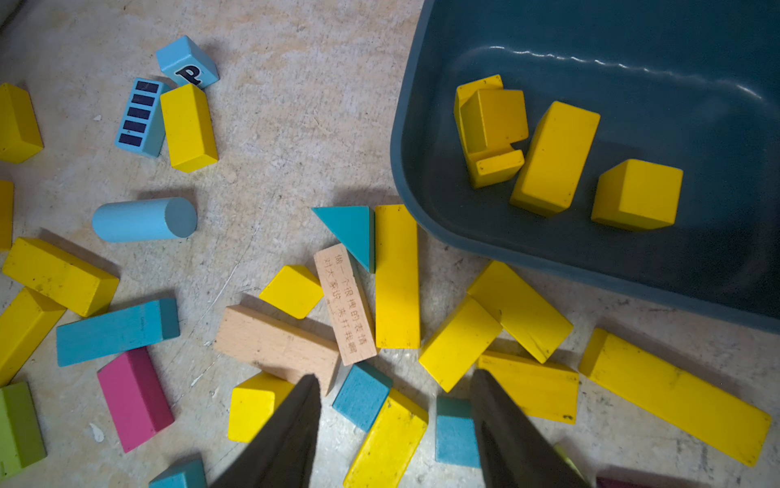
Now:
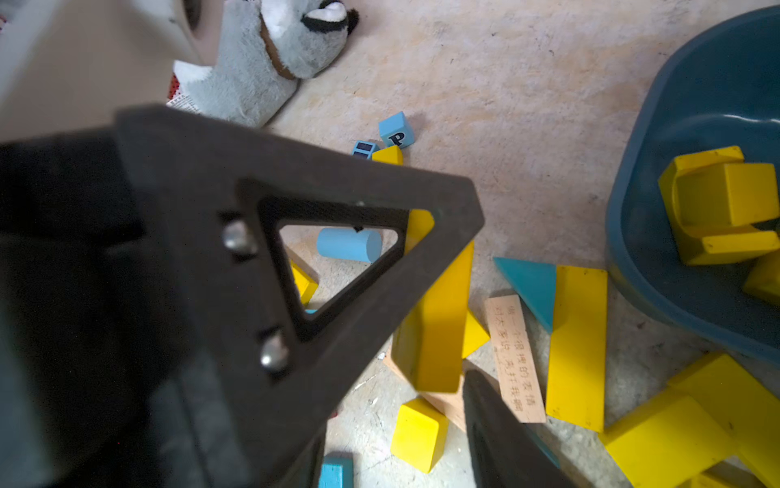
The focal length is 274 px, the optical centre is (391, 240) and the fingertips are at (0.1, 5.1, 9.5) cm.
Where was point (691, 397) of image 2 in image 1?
[473, 299]
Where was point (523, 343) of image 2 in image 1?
[352, 288]
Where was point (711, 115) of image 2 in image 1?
[483, 46]
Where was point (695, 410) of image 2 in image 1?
[476, 308]
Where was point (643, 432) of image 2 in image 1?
[444, 337]
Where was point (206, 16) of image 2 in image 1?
out of view
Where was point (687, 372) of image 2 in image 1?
[476, 279]
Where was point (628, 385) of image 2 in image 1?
[440, 301]
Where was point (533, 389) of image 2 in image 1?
[364, 329]
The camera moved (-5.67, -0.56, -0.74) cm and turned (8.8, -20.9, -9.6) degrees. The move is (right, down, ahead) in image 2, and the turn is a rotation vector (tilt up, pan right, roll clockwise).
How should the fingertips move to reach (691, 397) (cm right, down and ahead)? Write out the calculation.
In image 1: (473, 299)
Lens distortion: small
Corrected for the turn = (473, 299) rotated by (-8.8, 20.9, 9.6) degrees = (591, 389)
Parallax in x = 591 - 691 = -100 px
Pixels from centre = 591 - 391 = 200 px
Depth = (focal length * move right - pixels from centre * move ahead) / parallax = (274 * (-5.67) - 200 * (-0.74)) / (-100) = (-1553.58 - (-148)) / (-100) = -1405.58 / (-100) = 14.1 cm
Right of the camera: about 15.5 cm
Down from the camera: about 7.7 cm
Offset = (right, down, depth) - fingertips = (15.5, 7.7, 14.1) - (0.1, 5.1, 9.5) = (15.4, 2.6, 4.6) cm
Between the fingers? no
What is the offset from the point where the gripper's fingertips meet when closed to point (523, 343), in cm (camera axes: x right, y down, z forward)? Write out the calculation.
In image 1: (352, 288)
Lens distortion: small
Corrected for the turn = (352, 288) rotated by (-8.8, 20.9, 9.6) degrees = (442, 335)
Parallax in x = 442 - 523 = -81 px
Pixels from centre = 442 - 391 = 51 px
Depth = (focal length * move right - pixels from centre * move ahead) / parallax = (274 * (-5.67) - 51 * (-0.74)) / (-81) = (-1553.58 - (-37.74)) / (-81) = -1515.84 / (-81) = 18.7 cm
Right of the camera: about 8.9 cm
Down from the camera: about 6.5 cm
Offset = (right, down, depth) - fingertips = (8.9, 6.5, 18.7) - (0.1, 5.1, 9.5) = (8.8, 1.4, 9.2) cm
Between the fingers? no
